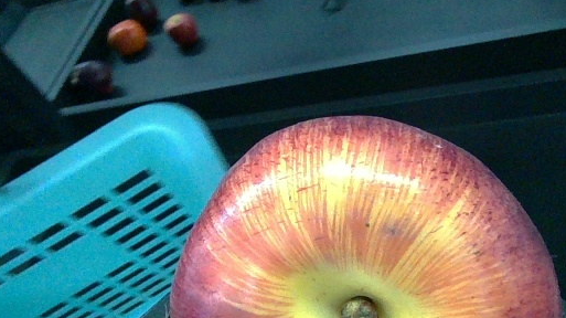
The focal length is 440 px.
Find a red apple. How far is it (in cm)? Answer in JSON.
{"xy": [363, 297], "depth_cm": 7.6}
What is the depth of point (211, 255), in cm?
7.5
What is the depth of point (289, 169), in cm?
7.4
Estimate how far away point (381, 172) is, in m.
0.07
